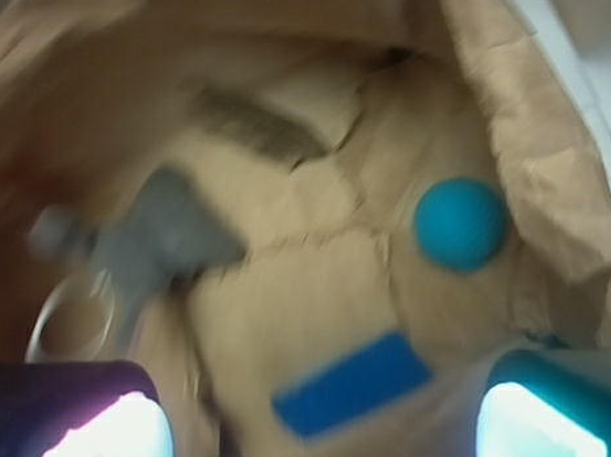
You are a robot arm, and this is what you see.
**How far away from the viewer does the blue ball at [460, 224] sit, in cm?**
19.3 centimeters.

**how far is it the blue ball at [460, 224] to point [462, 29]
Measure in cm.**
9.7 centimeters.

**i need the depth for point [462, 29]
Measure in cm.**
11.7 centimeters.

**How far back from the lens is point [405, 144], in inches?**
8.7 inches.

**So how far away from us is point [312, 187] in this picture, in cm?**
22.3 centimeters.

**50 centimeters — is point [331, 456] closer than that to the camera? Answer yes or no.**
Yes.

